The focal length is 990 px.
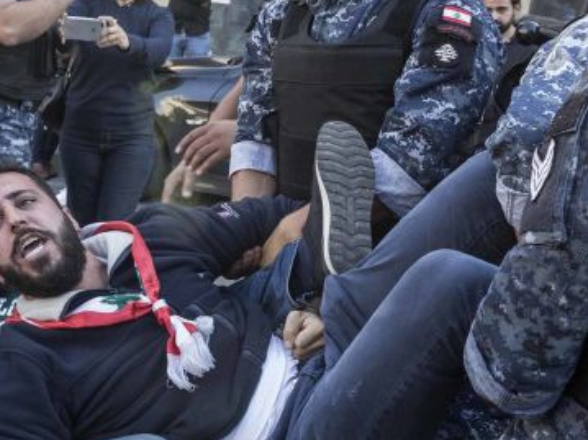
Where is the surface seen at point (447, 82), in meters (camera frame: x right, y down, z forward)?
(0.36, -0.32, 2.43)

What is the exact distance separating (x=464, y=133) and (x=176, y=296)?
0.82m

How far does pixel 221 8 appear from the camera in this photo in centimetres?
1344

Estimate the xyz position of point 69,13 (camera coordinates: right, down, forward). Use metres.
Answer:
(-1.09, -1.00, 4.81)

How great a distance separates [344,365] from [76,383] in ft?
1.80

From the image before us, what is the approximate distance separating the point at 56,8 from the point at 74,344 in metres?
2.32

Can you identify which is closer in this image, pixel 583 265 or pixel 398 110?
pixel 583 265

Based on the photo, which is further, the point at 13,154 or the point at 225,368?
the point at 13,154

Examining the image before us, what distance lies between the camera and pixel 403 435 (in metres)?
1.69

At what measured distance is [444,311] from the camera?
1.60 metres

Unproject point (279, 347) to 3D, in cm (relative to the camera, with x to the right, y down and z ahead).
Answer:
(-3, 28, 216)

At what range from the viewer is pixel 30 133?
14.4 ft

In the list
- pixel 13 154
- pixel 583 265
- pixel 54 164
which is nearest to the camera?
pixel 583 265

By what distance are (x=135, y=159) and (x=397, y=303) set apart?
10.1 ft

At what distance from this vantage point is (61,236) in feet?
7.38

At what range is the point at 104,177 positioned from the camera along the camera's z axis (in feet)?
15.1

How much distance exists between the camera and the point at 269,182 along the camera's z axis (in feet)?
9.34

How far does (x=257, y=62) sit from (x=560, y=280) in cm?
173

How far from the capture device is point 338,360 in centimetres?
186

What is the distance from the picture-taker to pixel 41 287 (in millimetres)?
2157

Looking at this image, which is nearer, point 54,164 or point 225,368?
point 225,368

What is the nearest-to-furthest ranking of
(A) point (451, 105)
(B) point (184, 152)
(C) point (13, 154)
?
(A) point (451, 105), (B) point (184, 152), (C) point (13, 154)

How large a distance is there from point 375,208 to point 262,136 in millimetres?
485
